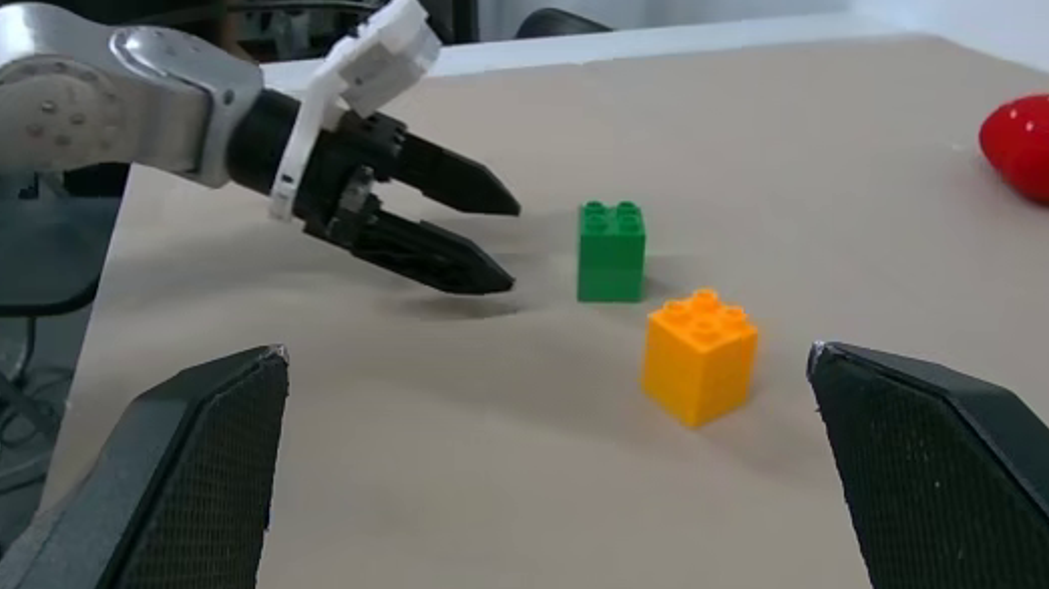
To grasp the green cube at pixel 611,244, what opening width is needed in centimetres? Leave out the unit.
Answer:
2.9
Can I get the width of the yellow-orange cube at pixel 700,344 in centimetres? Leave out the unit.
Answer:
4.0
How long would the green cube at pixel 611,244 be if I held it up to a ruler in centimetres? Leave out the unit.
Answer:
4.5
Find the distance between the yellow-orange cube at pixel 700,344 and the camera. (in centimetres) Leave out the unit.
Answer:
28.7
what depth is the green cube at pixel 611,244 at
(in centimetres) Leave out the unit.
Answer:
36.1
